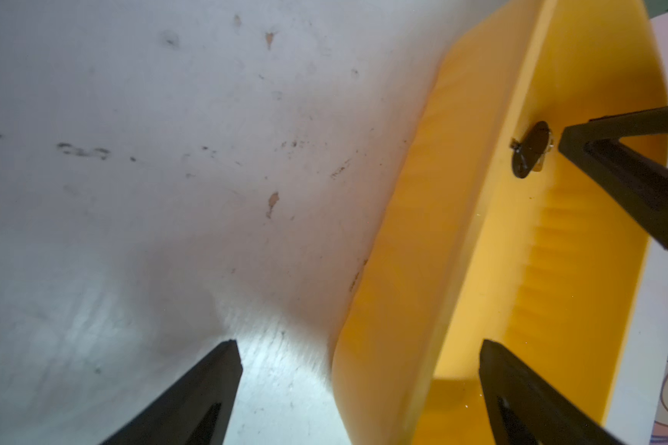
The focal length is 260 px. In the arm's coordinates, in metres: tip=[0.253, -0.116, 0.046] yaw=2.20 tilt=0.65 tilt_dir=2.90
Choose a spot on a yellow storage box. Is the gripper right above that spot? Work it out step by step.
Yellow storage box: at (507, 259)
Spot straight below the gripper: (358, 357)
Gap right in the image ≈ 0.150 m
Gap up in the image ≈ 0.009 m
Image right, in the arm's axes = (cos(yaw), sin(yaw)) = (cos(2.20), sin(2.20)) = (-0.589, 0.808)
Image up, in the arm's axes = (-sin(yaw), cos(yaw)) = (-0.808, -0.589)
Move = gap right × image right + gap up × image up = 0.150 × (-0.589, 0.808) + 0.009 × (-0.808, -0.589) = (-0.096, 0.116) m
Target = tip + move = (0.253, -0.116) + (-0.096, 0.116) = (0.157, 0.000) m
Distance to move = √((-0.096)² + 0.116²) = 0.151 m
Lined up (within 0.02 m)? 0.151 ≥ 0.02, so no
